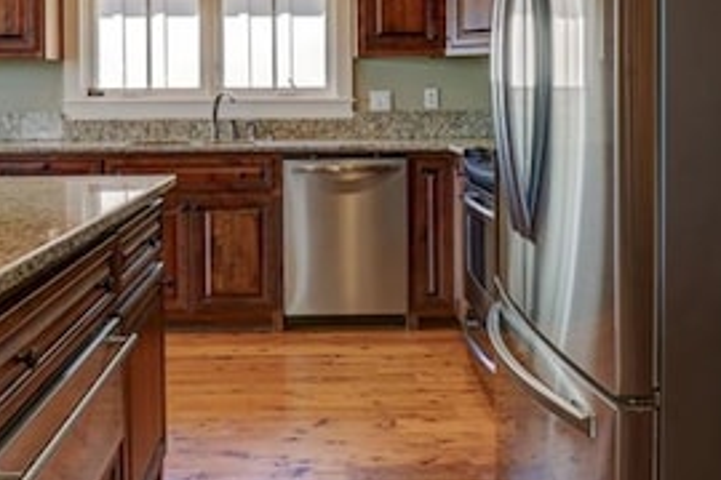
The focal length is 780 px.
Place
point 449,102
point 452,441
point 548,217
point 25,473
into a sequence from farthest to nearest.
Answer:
point 449,102 → point 452,441 → point 548,217 → point 25,473

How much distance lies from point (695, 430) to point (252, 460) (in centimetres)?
158

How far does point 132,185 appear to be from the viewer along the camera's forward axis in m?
2.06

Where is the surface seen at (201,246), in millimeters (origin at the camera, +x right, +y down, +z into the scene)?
(-760, 18, 3702)

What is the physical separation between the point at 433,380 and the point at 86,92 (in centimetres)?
246

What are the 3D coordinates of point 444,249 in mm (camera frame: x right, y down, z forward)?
(390, 25, 3777)

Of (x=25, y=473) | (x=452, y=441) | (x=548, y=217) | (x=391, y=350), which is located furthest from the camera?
(x=391, y=350)

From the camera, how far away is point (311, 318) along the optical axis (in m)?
3.90

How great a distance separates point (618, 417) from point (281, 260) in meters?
2.57

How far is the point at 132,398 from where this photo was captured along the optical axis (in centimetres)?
192

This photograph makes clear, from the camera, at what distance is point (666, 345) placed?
1.28 m

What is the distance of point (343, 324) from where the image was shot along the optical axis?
3921mm

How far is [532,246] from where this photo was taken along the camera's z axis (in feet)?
5.15

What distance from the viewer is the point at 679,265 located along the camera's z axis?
1.26m

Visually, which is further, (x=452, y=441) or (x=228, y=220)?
(x=228, y=220)

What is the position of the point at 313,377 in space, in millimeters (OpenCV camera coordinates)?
(-199, 536, 3282)

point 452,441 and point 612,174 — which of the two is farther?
point 452,441

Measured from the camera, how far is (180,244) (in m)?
3.69

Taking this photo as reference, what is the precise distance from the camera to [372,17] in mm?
3916

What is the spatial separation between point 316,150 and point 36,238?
2.41m

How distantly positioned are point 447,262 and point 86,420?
8.08ft

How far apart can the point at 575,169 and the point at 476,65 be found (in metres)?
3.02

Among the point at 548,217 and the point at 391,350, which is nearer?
the point at 548,217
